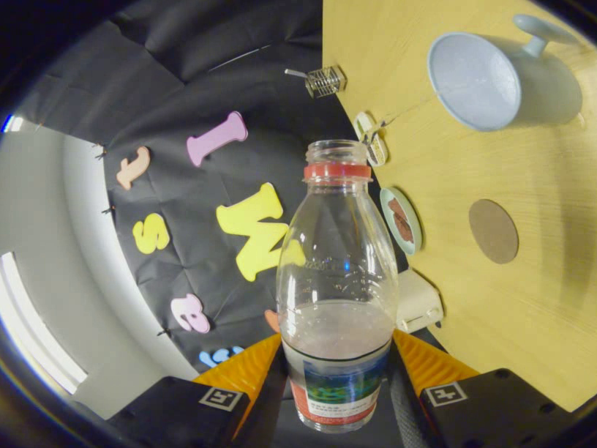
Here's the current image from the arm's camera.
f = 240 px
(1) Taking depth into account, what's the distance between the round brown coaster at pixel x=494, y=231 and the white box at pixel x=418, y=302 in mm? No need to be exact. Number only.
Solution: 327
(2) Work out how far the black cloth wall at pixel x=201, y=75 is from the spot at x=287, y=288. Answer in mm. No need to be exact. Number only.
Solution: 1323
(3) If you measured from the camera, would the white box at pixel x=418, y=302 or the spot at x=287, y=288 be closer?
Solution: spot at x=287, y=288
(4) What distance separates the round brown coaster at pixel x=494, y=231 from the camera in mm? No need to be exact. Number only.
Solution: 250
